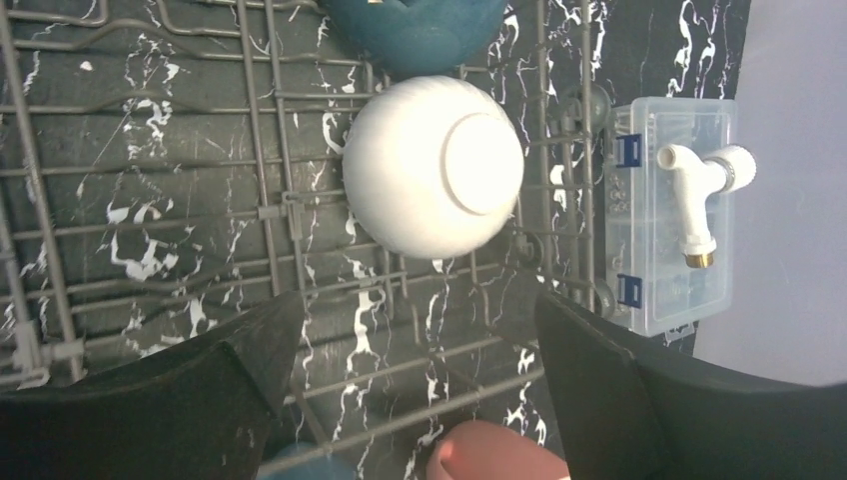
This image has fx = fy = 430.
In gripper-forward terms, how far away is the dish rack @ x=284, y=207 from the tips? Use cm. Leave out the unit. 9.9
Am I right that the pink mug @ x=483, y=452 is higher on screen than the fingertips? no
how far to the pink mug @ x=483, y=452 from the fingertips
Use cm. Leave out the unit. 19.2
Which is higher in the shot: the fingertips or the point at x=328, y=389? the fingertips
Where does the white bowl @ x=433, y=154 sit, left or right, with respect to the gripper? right
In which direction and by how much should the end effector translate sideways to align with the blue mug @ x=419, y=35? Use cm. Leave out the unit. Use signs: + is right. +0.7
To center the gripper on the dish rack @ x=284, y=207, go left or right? left
